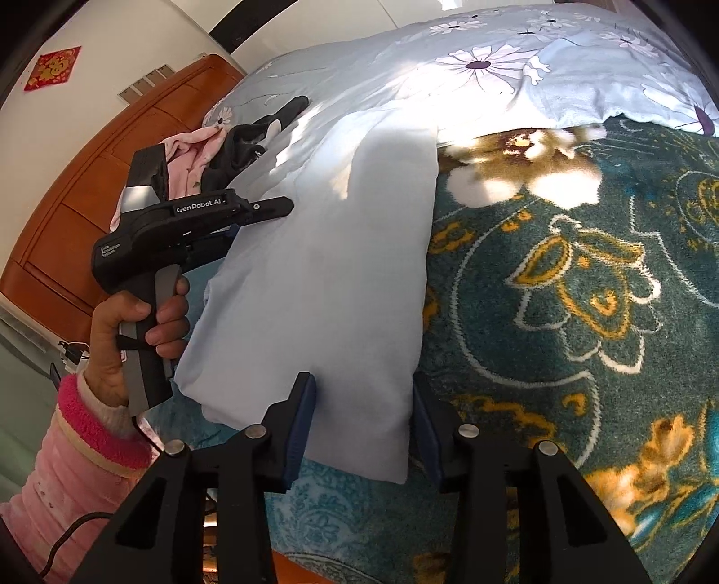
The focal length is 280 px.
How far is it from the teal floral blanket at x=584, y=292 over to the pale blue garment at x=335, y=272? Roughly 12.5 cm.
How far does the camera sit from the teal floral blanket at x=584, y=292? Roughly 9.0 cm.
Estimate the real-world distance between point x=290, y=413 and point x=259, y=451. Roughly 2.0 cm.
